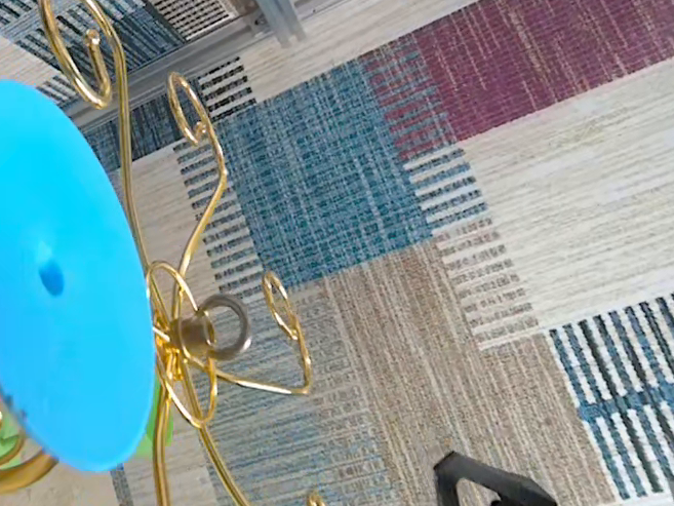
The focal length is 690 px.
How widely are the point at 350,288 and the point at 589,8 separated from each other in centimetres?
38.3

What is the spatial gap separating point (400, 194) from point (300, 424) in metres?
0.282

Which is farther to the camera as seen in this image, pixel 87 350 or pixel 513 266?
pixel 513 266

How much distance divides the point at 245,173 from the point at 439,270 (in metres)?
0.252

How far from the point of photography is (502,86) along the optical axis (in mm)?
857

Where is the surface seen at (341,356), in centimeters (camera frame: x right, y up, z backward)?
(-0.6, -11.2, -86.7)

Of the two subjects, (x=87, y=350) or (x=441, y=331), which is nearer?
(x=87, y=350)

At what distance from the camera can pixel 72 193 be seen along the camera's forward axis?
134 mm

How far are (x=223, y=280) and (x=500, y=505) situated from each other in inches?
20.14

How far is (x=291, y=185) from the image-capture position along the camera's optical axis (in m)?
0.886

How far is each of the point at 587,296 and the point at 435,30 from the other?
1.039 ft

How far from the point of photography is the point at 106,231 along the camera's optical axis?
0.474ft

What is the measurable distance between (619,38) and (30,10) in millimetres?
621

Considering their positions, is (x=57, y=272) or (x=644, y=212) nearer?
(x=57, y=272)

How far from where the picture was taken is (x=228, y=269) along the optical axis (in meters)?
0.892

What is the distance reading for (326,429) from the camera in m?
0.865

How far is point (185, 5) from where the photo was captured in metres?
0.762

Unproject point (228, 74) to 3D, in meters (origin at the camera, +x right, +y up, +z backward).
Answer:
(-0.145, 0.222, -0.904)

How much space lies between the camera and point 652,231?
82.9cm

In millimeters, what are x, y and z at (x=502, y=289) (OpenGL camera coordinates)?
(162, -33, -847)

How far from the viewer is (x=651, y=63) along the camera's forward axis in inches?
32.99
